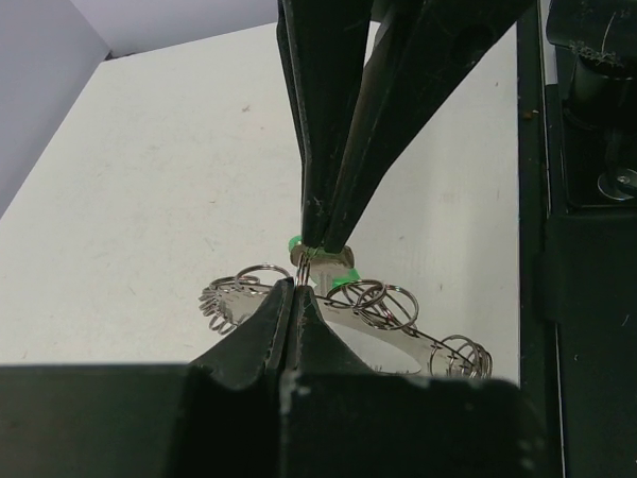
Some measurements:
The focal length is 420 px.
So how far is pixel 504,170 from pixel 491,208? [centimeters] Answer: They're about 4.2 cm apart.
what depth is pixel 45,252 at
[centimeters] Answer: It's 53.4 cm away.
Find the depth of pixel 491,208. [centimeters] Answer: Pixel 491,208 sits about 35.6 cm away.
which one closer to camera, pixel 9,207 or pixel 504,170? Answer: It looks like pixel 504,170 is nearer.
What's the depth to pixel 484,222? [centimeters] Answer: That's 35.2 cm.
